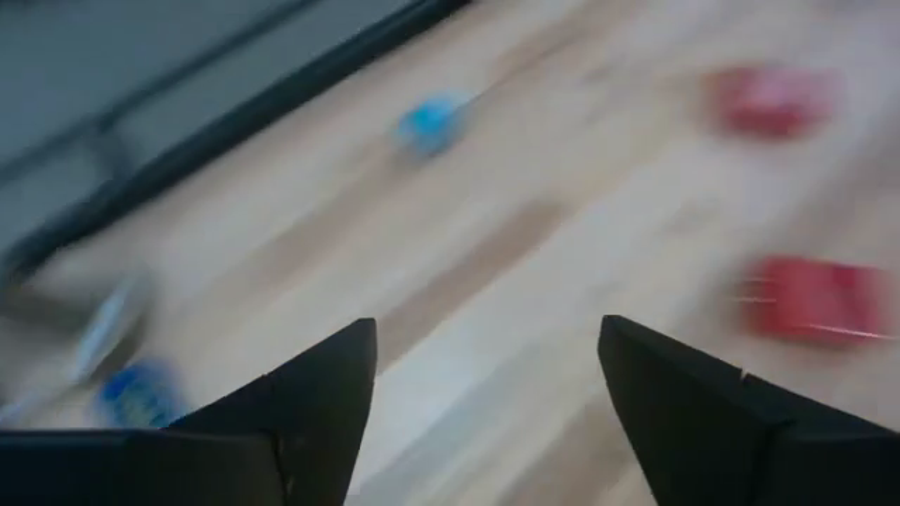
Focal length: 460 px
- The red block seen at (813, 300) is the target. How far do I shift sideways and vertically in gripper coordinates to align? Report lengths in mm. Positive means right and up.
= [193, -54]
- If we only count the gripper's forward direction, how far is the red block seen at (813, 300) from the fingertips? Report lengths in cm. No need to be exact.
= 14
